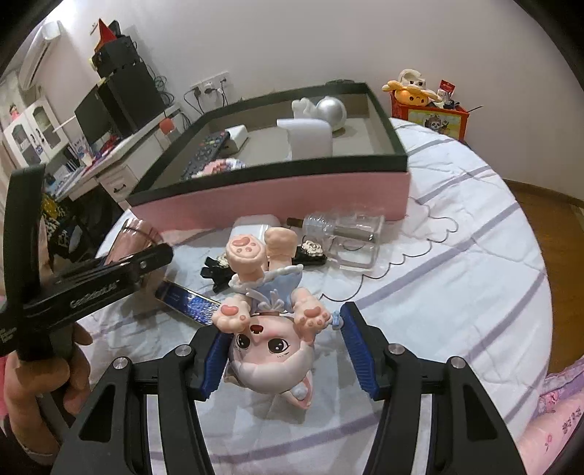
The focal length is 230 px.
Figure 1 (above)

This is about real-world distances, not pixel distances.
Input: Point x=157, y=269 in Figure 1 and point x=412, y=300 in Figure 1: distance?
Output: Around 7.5 inches.
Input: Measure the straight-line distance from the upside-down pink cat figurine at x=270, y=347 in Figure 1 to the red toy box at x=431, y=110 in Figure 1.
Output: Around 38.6 inches.
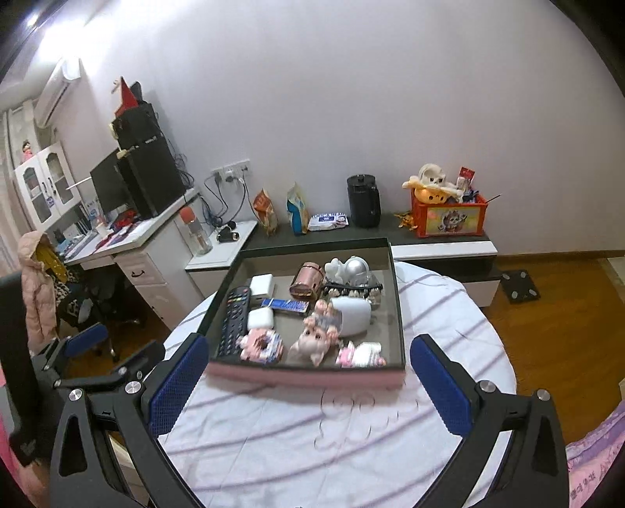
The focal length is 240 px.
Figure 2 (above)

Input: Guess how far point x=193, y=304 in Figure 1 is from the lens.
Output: Around 6.0 inches.
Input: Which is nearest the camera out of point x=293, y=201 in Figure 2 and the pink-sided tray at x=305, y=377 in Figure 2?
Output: The pink-sided tray at x=305, y=377 in Figure 2.
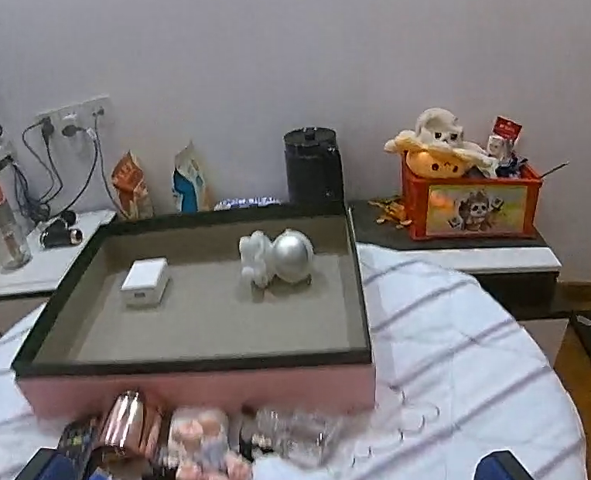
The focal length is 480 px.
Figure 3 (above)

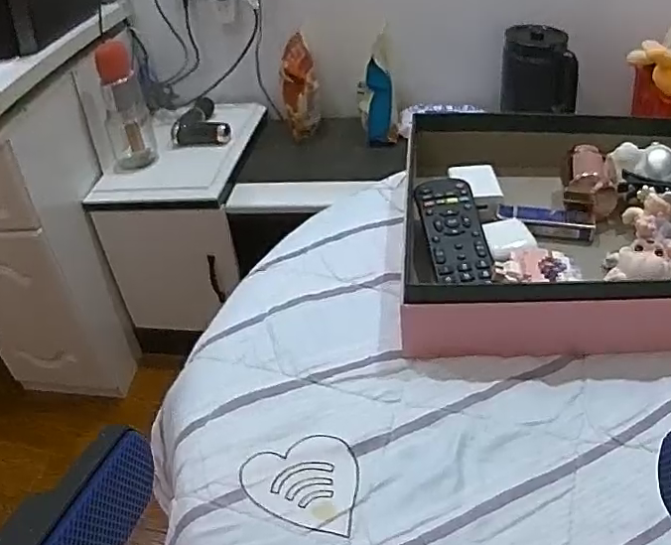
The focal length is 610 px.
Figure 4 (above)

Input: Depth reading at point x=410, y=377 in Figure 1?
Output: Around 2.3 inches.
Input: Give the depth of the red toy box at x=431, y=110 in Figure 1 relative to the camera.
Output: Around 24.5 inches.
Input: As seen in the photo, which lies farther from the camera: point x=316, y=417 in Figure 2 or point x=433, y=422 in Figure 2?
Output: Point x=316, y=417 in Figure 2.
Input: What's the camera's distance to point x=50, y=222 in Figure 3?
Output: Around 51.8 inches.
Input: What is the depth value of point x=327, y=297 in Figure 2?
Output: Around 14.4 inches.
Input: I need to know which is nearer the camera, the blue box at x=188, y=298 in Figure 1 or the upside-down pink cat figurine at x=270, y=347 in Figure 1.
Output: The upside-down pink cat figurine.
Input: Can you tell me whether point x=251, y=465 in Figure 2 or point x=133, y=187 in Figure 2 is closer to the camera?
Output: Point x=251, y=465 in Figure 2.
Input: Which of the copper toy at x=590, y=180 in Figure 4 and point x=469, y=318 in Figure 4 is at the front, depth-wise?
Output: Point x=469, y=318 in Figure 4.
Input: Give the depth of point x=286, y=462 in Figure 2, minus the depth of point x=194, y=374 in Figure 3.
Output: -4.3 inches.
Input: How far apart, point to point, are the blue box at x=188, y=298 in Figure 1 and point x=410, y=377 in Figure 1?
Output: Around 6.0 inches.
